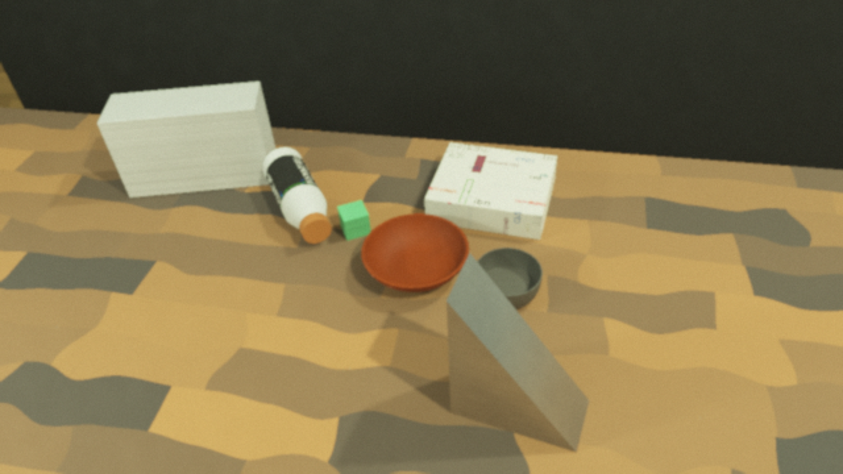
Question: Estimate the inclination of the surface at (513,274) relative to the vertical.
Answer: around 89 degrees

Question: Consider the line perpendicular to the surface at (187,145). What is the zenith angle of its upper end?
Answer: around 90 degrees

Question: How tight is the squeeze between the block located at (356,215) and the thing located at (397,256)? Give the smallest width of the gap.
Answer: around 0.020 metres

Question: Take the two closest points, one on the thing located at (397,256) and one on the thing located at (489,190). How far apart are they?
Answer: around 0.017 metres

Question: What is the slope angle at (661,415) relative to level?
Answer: around 0 degrees

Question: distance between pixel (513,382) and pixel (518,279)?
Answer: around 0.170 metres

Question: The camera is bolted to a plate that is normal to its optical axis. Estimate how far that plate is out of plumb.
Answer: around 42 degrees

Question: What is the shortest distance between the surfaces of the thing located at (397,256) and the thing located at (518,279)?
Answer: around 0.010 metres

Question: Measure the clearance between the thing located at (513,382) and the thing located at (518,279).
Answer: around 0.063 metres

